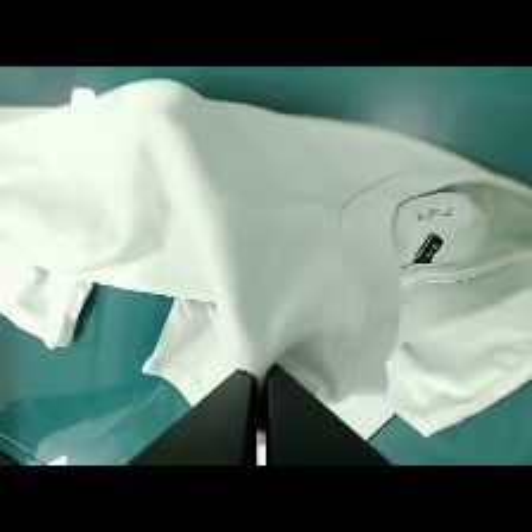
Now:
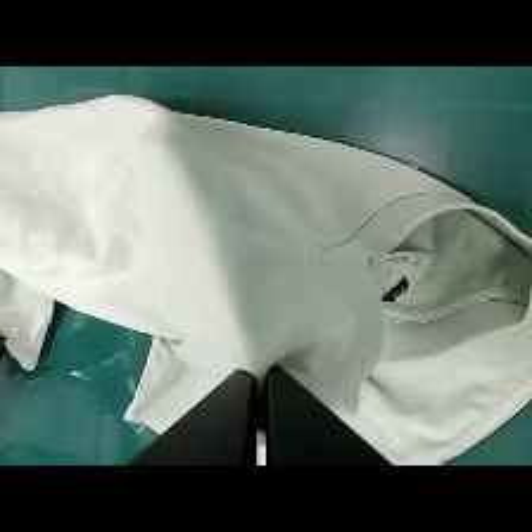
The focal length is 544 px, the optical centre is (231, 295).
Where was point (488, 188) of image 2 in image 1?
[511, 165]
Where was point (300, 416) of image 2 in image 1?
on the gripper
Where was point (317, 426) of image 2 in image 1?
on the gripper
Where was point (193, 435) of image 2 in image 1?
on the gripper
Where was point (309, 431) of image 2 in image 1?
on the gripper
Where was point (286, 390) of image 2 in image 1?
on the gripper
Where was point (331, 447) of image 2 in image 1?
on the gripper
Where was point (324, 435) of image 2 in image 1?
on the gripper
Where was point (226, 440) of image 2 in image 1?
on the gripper
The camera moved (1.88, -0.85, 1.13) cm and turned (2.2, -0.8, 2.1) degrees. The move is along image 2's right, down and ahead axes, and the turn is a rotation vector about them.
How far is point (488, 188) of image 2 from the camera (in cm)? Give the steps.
In image 1: (511, 165)
Lens distortion: small
Without the rotation = (511, 165) rotated by (-2.2, 0.8, -2.1) degrees = (514, 176)
Disparity in x = 514 − 488 = 26 px
Pixels from centre = 514 − 231 = 283 px
Depth = (focal length × move right − pixels from centre × move ahead) / disparity = (544 × 1.88 − 283 × 1.13) / 26 = (1022.72 − 319.79) / 26 = 702.93 / 26 = 27.0 cm
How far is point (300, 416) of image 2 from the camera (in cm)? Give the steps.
In image 1: it moves with the camera, so can't triangulate
Depth ≈ 12.3 cm
